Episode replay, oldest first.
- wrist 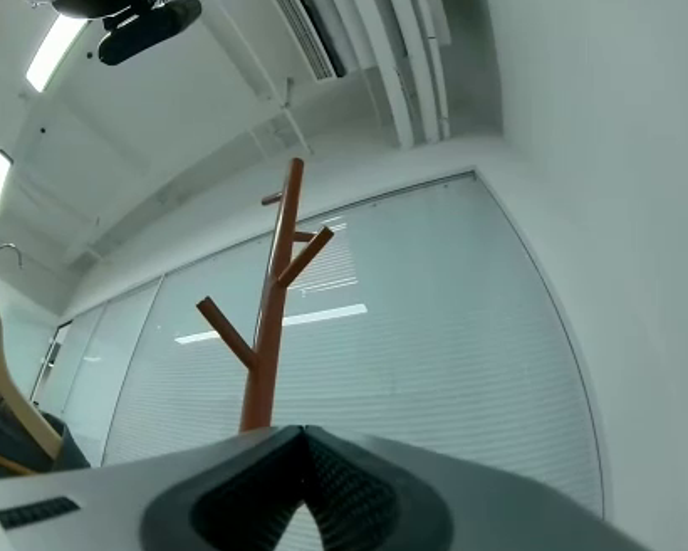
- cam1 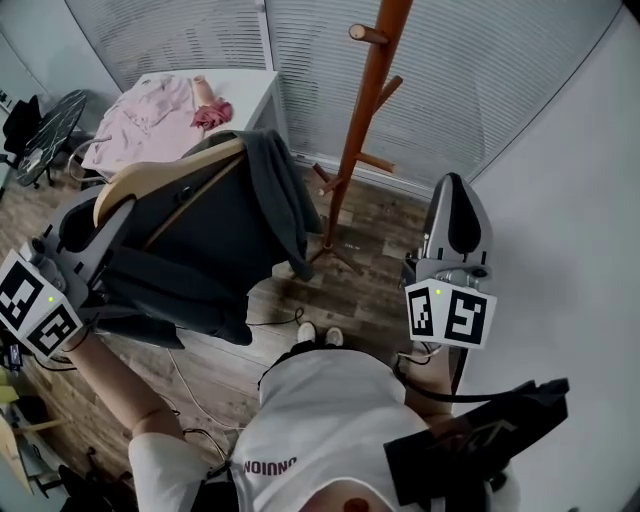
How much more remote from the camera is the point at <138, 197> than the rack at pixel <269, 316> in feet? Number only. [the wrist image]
5.9
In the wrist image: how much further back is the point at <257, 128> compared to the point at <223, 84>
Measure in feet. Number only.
0.9
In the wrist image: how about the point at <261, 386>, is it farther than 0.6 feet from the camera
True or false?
True.
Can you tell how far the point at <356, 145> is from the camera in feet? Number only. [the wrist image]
5.5
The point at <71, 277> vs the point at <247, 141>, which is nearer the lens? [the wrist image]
point at <247, 141>
